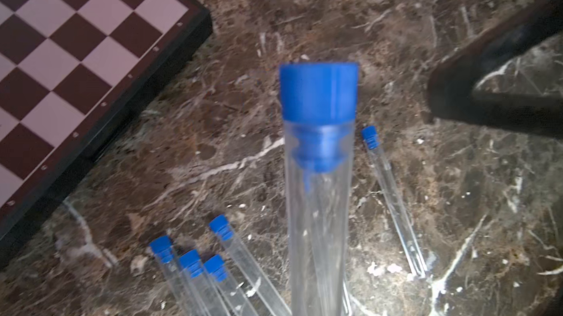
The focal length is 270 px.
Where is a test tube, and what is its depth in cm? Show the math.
Location: (381, 167)
Endpoints: (367, 127), (422, 277)
Size in the image = √((422 - 367)² + (277 - 127)²) = 160 px
Real size ≈ 15.9 cm
Distance from the camera = focal length × real size / size in the image = 270 × 15.9 / 160 = 26.8 cm
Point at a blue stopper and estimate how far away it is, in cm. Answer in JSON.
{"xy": [219, 225], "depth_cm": 24.3}
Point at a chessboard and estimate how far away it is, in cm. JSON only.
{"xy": [65, 44], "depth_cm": 22.6}
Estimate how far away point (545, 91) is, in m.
0.356
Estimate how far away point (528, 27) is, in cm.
7.4
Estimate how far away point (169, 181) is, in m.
0.251
